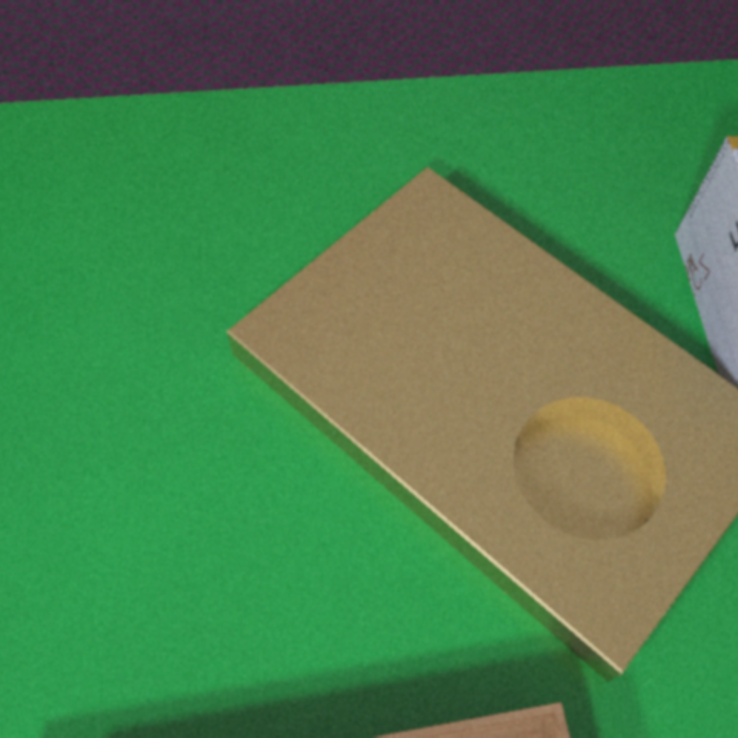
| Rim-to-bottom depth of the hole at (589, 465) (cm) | 1.4 |
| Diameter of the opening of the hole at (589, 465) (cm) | 4.8 |
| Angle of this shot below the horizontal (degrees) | 61 |
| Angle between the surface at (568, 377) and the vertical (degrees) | 90 |
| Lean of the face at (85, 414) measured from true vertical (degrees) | 90 |
